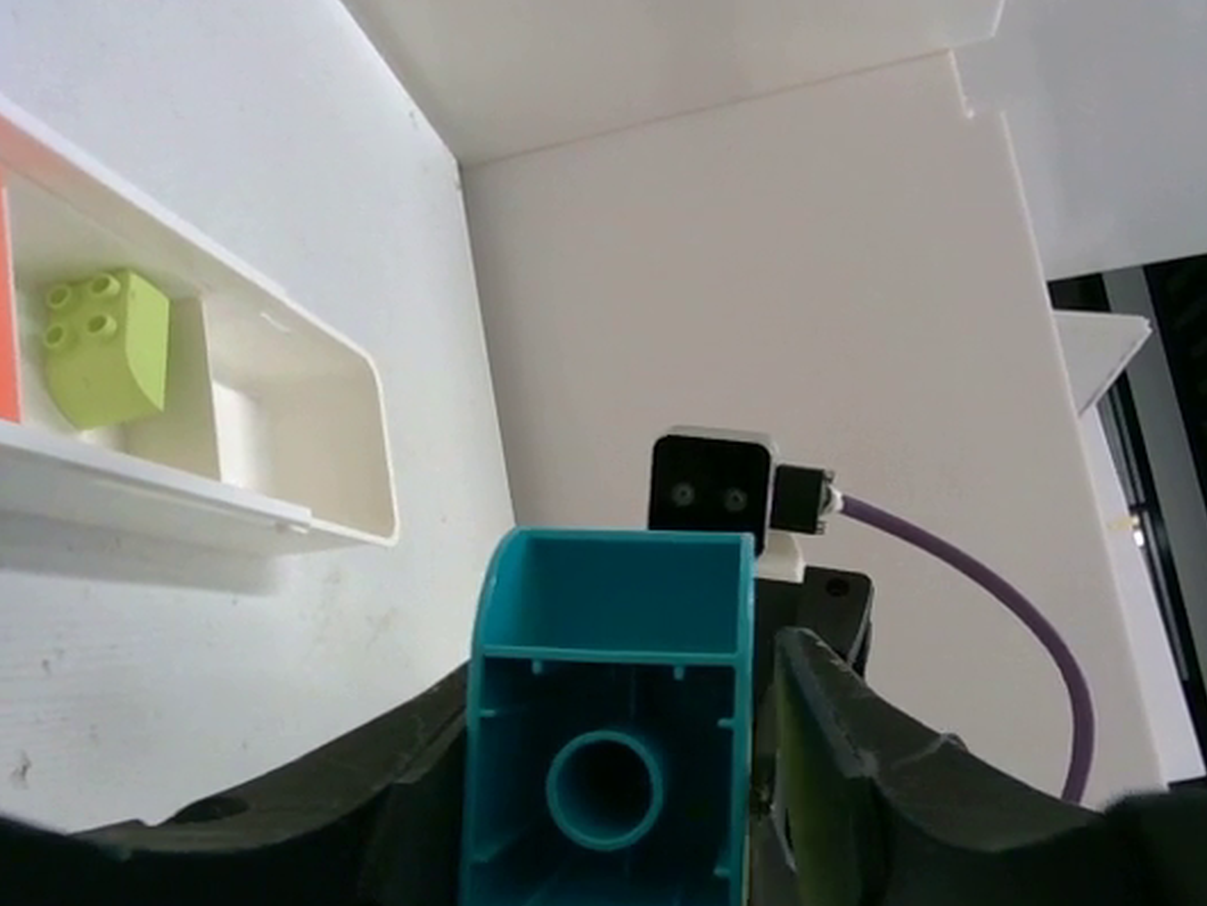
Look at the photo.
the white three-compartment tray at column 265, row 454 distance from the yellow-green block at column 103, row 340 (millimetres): 137
